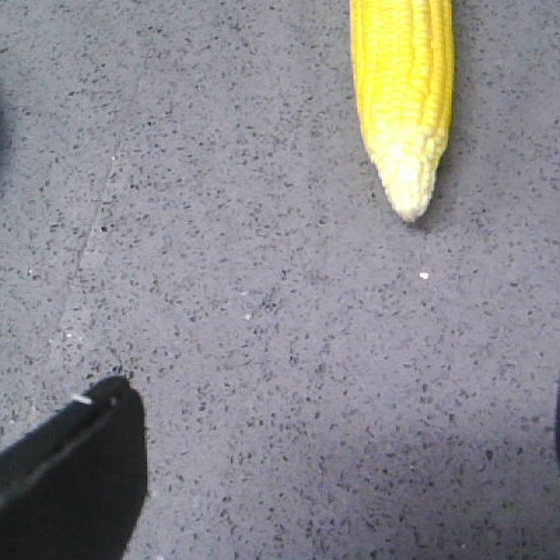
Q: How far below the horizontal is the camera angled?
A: 64 degrees
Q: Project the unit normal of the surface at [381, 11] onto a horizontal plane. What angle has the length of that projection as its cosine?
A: 67 degrees
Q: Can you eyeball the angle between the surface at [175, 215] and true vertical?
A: 90 degrees
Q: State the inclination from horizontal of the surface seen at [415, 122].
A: 16 degrees
